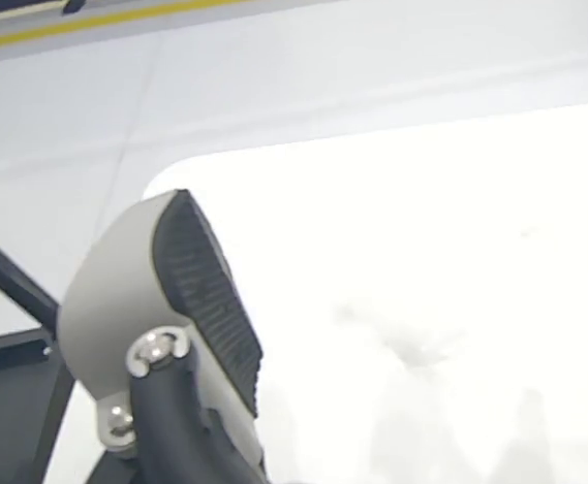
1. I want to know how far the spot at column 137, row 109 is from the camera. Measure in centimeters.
160.1 centimeters
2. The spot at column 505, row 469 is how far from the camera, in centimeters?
19.2 centimeters
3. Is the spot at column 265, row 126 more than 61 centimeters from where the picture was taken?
yes
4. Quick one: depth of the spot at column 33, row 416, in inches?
21.2 inches
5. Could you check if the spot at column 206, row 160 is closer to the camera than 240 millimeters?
no
